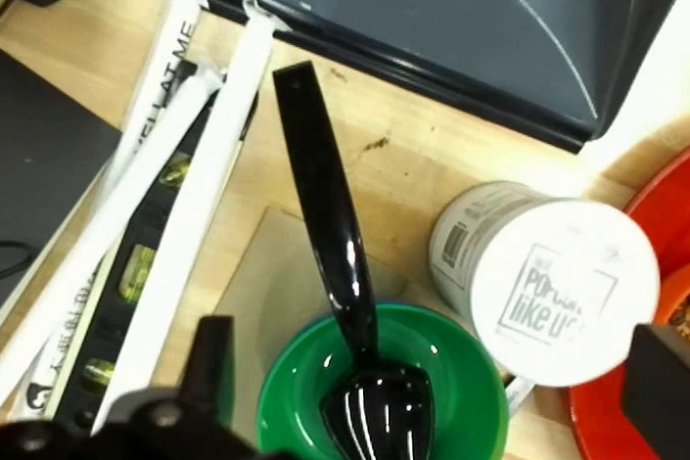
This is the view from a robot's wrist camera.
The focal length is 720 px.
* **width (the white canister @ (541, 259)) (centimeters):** 10.1
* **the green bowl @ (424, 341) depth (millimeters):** 365
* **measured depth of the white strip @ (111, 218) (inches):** 13.2
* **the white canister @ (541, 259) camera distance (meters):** 0.293
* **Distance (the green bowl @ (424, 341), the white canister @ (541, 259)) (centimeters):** 9.0
